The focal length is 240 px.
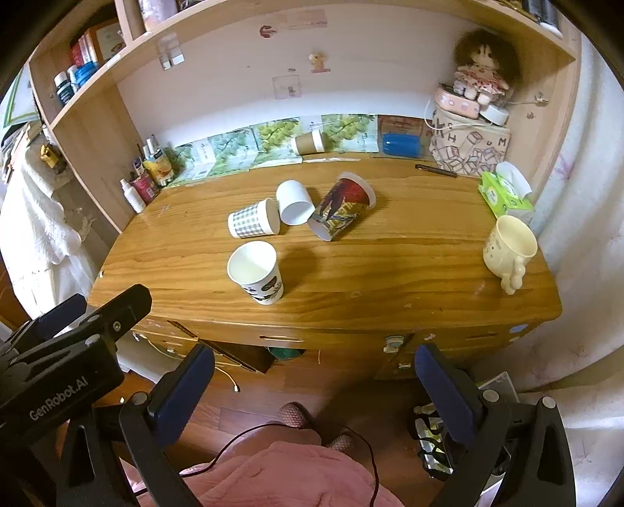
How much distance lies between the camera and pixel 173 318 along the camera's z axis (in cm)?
39.0

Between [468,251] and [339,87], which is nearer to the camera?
[468,251]

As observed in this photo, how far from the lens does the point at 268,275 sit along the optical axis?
0.315 meters

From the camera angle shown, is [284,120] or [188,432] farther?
[188,432]

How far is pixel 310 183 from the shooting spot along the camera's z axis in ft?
1.786

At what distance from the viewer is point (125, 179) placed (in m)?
0.551

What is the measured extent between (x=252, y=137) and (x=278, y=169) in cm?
16.2

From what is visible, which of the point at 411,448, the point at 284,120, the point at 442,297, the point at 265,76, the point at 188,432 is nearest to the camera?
the point at 442,297

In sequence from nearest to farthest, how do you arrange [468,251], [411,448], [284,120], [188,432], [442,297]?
[442,297], [468,251], [284,120], [411,448], [188,432]

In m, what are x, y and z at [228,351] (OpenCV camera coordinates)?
(-0.282, 0.245, 0.712)

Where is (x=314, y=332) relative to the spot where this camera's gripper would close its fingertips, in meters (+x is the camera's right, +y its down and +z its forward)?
(-0.004, 0.053, 0.240)

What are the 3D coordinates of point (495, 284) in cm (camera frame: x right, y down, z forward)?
(32.1, 1.5, 34.5)

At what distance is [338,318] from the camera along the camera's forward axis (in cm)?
35.5

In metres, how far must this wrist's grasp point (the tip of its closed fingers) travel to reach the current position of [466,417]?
0.086

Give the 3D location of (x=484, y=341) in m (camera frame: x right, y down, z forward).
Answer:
(0.371, 0.144, 0.421)

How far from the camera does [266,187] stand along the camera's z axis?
22.04 inches

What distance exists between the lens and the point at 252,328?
388 millimetres

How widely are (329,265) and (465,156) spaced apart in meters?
0.454

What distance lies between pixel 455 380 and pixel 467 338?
1.350 ft

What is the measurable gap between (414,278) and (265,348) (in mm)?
793

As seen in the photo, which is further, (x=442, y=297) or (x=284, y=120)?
(x=284, y=120)

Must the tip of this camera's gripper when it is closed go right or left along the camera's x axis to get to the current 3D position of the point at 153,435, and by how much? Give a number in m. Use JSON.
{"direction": "left", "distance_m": 0.053}

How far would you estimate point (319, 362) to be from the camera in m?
1.031

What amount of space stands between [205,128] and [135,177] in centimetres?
27.7

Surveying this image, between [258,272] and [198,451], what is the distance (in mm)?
1090

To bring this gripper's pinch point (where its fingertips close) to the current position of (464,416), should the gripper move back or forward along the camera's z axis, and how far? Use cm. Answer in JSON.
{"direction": "back", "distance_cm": 6.7}

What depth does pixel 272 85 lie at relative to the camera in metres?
0.486
